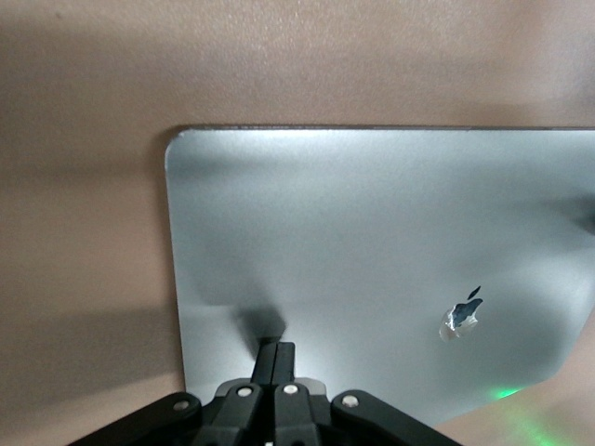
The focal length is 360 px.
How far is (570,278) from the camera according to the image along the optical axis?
0.822ft

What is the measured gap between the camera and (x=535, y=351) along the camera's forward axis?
281 millimetres

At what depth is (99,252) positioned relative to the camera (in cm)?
12.3

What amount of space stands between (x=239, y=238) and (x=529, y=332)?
0.24 m

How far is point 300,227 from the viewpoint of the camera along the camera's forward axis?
0.479 ft

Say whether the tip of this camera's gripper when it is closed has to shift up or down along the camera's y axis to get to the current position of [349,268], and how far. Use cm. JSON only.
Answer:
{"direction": "up", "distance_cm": 4.3}

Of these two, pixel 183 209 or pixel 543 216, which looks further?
pixel 543 216

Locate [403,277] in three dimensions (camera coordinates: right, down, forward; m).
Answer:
(0.052, 0.026, 0.182)

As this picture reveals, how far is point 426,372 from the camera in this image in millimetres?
231

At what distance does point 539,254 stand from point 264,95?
0.20m

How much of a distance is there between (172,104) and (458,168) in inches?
4.94

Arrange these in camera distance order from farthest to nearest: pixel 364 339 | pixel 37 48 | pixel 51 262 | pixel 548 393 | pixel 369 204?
pixel 548 393, pixel 364 339, pixel 369 204, pixel 51 262, pixel 37 48

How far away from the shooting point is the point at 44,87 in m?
0.10

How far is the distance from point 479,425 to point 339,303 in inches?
9.62

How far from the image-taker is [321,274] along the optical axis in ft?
0.53

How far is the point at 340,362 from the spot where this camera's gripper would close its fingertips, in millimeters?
44

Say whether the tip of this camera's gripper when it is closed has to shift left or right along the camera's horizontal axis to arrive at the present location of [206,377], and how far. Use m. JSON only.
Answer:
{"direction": "left", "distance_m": 0.032}

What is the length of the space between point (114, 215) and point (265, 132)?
0.06 m

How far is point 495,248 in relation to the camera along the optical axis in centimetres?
20.2

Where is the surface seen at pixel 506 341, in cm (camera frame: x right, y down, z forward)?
(14.7, 8.2, 25.4)

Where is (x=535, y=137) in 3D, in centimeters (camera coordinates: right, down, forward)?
(11.6, -4.4, 17.6)

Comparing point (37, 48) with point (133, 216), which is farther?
point (133, 216)

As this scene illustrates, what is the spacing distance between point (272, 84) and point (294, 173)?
0.105 ft

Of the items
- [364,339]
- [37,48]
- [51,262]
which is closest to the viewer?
[37,48]

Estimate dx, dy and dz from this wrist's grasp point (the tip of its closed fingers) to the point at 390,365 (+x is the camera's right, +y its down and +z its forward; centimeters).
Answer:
(6.3, 2.0, 4.7)

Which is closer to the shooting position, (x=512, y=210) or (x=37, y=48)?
(x=37, y=48)

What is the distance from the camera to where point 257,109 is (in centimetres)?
12.3
